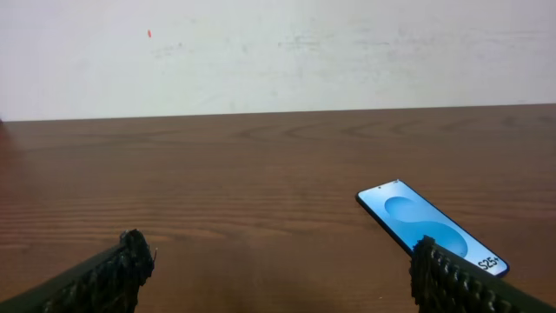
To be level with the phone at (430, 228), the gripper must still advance 17.5cm.
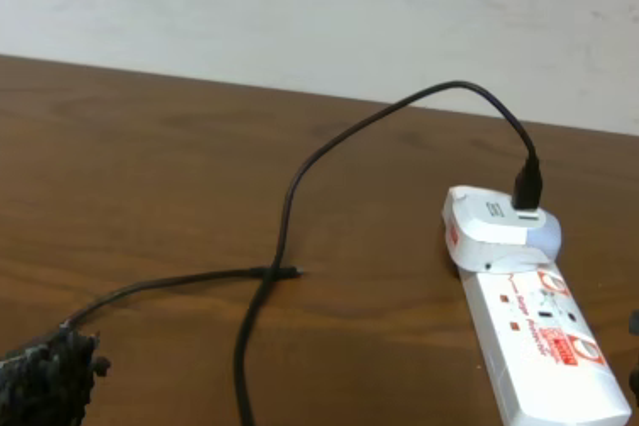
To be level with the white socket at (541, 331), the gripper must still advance 16.7cm.
